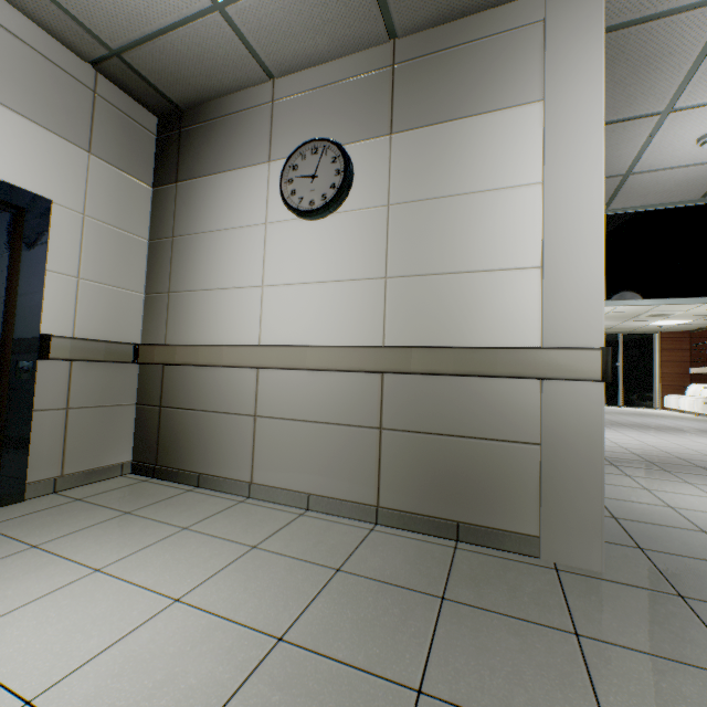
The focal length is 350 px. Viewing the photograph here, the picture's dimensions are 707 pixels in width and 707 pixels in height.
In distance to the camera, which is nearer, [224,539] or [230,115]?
[224,539]

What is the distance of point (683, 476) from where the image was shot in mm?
3799

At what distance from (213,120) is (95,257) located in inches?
60.4

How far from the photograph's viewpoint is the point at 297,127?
8.95 ft

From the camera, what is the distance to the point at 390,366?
7.43ft

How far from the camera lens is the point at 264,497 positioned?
2.59 meters

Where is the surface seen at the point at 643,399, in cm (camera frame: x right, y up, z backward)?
(1244, -197, -1516)

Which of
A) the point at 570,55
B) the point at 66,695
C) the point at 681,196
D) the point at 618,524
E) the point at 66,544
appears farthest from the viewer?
the point at 681,196

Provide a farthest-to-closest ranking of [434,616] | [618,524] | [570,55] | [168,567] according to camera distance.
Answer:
[618,524], [570,55], [168,567], [434,616]

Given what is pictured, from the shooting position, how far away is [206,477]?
9.21ft

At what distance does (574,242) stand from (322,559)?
2.17 m

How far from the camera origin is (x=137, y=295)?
10.4 ft

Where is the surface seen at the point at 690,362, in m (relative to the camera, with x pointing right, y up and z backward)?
(13.86, -0.39, -14.52)

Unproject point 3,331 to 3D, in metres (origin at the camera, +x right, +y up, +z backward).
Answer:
(-2.36, 0.15, -2.39)

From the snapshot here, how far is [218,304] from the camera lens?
2.91 m

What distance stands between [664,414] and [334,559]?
48.4ft

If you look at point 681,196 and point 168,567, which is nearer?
point 168,567

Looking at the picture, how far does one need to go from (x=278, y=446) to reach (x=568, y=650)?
6.26ft

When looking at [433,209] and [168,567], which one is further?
[433,209]

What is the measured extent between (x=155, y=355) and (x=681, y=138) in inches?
206

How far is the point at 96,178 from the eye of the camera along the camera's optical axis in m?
2.84

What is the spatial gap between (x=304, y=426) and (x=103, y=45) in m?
3.18

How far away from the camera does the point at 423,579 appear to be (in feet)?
5.50
